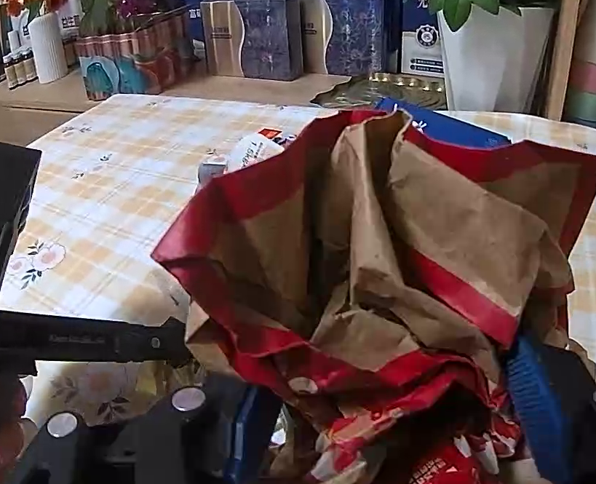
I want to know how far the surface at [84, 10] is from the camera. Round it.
1.03 m
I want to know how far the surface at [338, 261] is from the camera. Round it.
0.11 m
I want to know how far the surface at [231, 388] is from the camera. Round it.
0.09 m
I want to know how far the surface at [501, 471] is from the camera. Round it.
0.09 m
